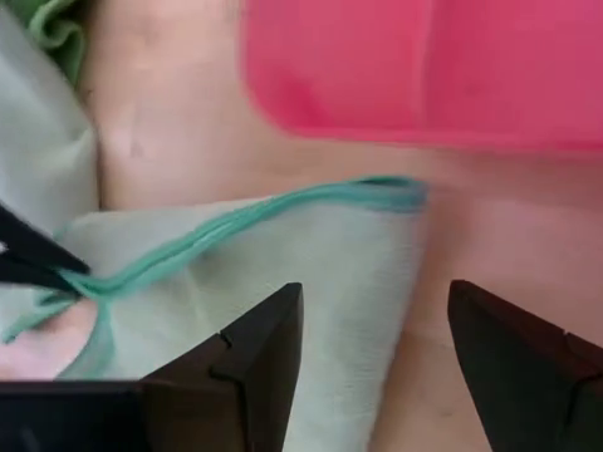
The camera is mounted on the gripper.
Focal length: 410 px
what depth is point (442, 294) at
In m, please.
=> around 0.122 m
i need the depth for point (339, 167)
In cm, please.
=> around 14.5 cm
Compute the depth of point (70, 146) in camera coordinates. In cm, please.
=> around 24.4 cm
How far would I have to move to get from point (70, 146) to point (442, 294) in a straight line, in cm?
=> around 22.4 cm
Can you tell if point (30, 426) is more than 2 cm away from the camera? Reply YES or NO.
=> YES
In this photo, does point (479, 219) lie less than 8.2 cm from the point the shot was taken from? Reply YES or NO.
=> NO
